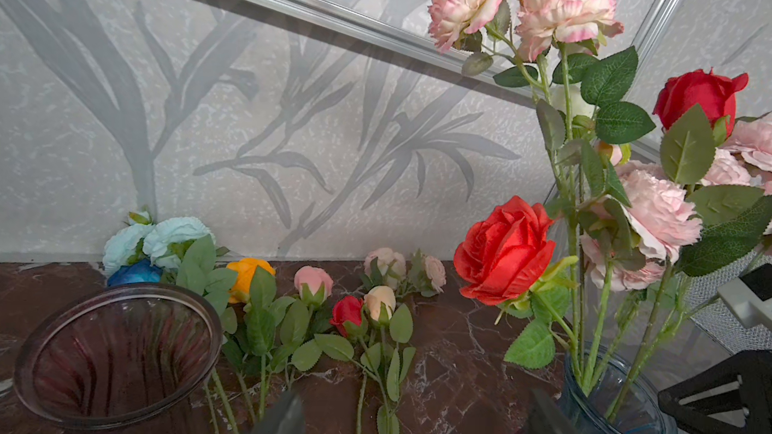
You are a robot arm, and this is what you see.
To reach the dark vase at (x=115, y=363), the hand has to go left.
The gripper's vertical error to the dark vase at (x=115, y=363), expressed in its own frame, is 4.6 inches down.
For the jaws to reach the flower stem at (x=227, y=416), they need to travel 7.7 inches left, 11.0 inches down and 7.7 inches forward.
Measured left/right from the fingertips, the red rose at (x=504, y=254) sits 2.5 inches right.
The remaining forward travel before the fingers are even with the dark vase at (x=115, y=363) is 4.7 inches.
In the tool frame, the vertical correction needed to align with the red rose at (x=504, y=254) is 2.1 inches down.
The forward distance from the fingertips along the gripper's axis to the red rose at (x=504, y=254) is 5.7 inches.
